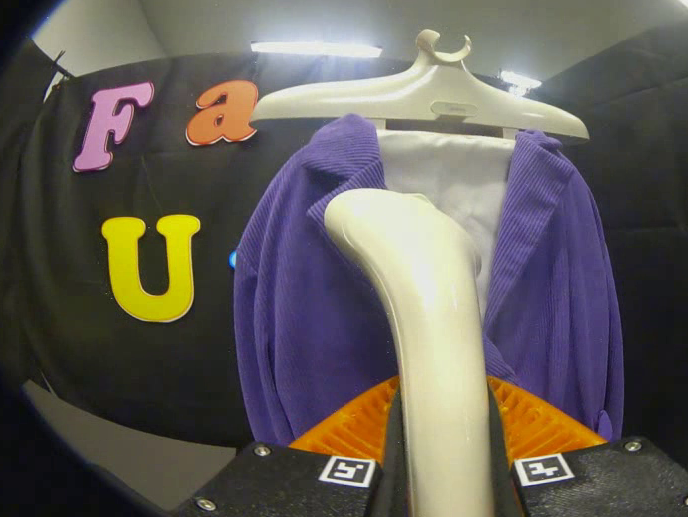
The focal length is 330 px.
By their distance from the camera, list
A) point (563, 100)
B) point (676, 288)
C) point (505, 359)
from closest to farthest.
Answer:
point (505, 359) < point (676, 288) < point (563, 100)

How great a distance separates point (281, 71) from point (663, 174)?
1128 millimetres

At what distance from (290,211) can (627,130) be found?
32.15 inches

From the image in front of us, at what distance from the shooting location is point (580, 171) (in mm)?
704

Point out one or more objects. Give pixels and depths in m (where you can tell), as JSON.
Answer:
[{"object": "pale hanger", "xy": [420, 99]}, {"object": "garment steamer", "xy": [424, 334], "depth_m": 0.115}, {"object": "purple jacket", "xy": [295, 305], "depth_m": 0.252}, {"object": "white panel", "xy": [459, 184], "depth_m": 0.273}]

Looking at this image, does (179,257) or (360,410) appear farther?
(179,257)

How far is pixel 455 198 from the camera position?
0.892 ft

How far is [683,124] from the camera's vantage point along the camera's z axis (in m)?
0.339

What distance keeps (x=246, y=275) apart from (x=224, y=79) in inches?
36.28

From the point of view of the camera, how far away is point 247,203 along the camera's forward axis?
852 millimetres

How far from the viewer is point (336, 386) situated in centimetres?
25.4

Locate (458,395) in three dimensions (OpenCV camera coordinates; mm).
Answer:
(37, 56, 101)

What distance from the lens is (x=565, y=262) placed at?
248 millimetres

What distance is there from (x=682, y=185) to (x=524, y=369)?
596 millimetres

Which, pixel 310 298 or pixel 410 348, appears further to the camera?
pixel 310 298

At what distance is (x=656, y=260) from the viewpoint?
457 mm

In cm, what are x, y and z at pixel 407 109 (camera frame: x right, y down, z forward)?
(5.5, -16.8, 28.8)

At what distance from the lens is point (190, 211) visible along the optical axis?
81.6cm
